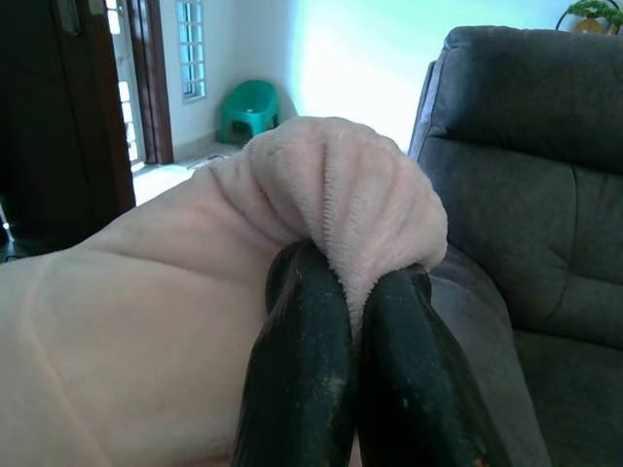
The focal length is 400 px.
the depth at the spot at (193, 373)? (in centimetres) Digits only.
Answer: 9.7
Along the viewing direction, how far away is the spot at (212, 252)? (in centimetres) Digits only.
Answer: 11.2
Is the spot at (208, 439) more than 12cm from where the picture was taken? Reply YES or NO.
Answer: NO
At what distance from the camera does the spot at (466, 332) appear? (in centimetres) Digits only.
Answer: 53.3
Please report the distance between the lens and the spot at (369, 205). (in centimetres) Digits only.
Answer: 7.7
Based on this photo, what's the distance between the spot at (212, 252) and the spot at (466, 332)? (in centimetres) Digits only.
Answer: 50.2
